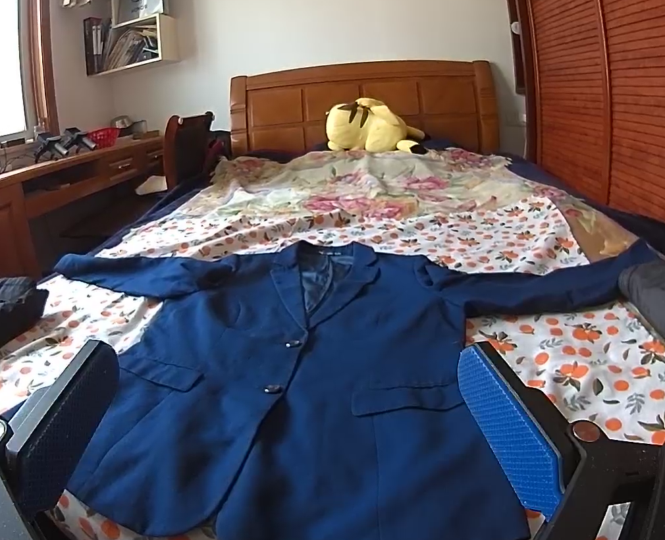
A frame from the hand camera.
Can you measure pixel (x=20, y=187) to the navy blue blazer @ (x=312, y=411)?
1373 mm.

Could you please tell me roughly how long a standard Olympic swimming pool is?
50 metres

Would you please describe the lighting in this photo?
Daylight from the left

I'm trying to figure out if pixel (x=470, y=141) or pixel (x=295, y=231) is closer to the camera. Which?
Pixel (x=295, y=231).

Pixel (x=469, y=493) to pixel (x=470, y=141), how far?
1970 mm.

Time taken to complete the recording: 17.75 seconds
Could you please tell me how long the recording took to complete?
The recording took 17.75 seconds to complete.

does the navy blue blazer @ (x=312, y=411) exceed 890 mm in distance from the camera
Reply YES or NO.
NO.

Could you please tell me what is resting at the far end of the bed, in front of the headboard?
It is a yellow plush toy.

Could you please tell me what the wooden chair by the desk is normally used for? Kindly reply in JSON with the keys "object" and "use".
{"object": "chair", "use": "sitting on"}

